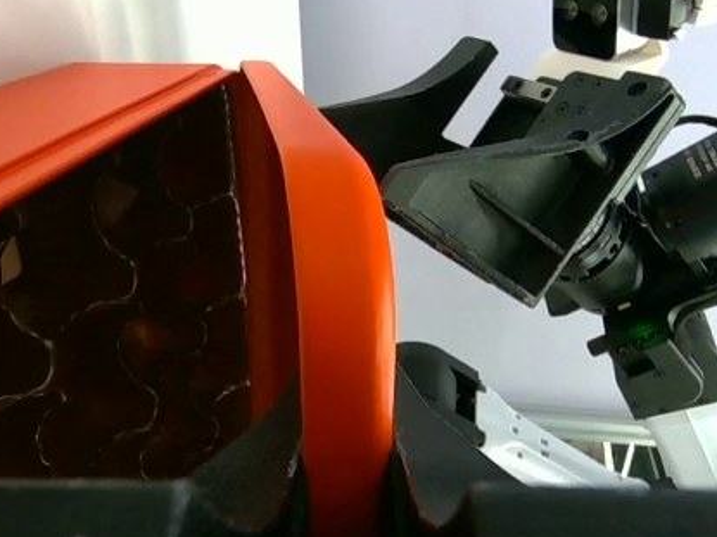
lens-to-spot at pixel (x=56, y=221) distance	7.2 inches
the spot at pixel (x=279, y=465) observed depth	3.4 inches
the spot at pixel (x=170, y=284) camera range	9.2 inches
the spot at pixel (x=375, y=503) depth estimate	3.5 inches
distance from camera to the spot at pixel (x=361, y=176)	3.7 inches
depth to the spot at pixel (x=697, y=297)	14.1 inches
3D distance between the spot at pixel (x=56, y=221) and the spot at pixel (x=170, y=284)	2.2 inches
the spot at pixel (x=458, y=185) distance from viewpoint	9.6 inches
